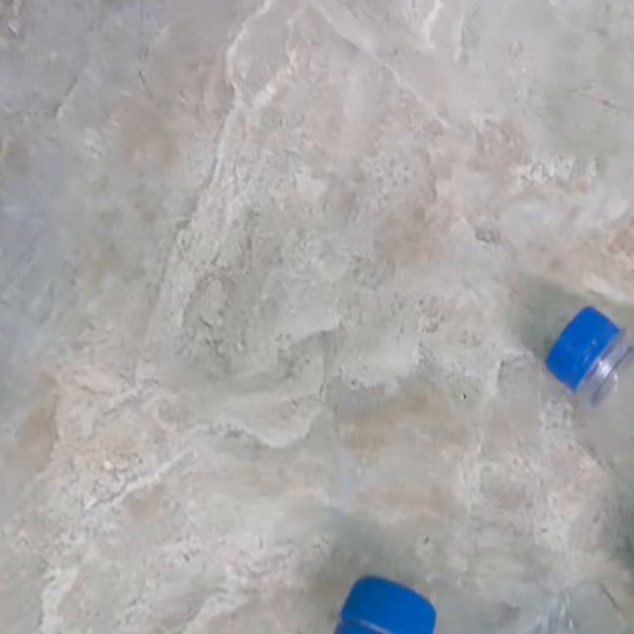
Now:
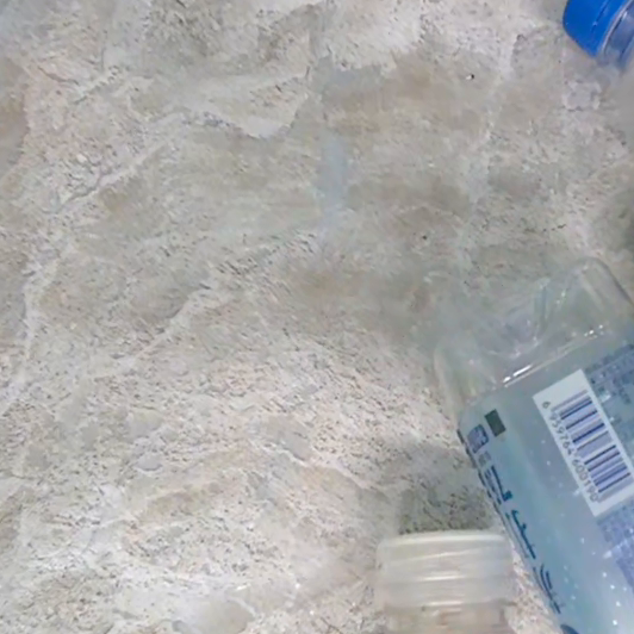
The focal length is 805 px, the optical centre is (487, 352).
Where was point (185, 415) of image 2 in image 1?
out of view
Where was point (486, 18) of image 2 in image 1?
[474, 346]
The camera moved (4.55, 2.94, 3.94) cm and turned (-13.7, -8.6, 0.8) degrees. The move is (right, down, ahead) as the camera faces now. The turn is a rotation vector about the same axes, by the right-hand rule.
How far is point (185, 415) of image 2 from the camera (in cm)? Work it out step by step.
Match in image 1: out of view, so can't triangulate
Depth by eye ≈ 26.0 cm
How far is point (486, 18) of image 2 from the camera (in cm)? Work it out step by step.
Match in image 1: (474, 346)
Lens distortion: small, but non-square pixels can throw off triangulation
Depth by eye ≈ 29.0 cm
